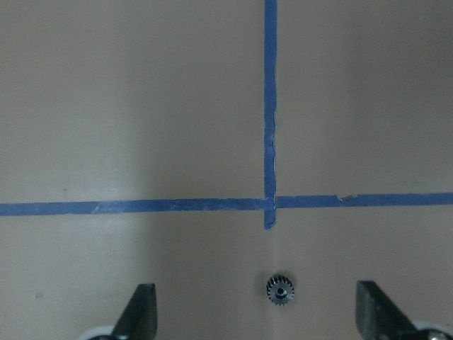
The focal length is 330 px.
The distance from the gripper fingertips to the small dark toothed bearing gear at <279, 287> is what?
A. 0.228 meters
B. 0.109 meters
B.
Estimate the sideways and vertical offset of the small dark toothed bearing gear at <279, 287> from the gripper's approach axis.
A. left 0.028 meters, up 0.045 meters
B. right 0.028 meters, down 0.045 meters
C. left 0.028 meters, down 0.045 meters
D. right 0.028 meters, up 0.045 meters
B.
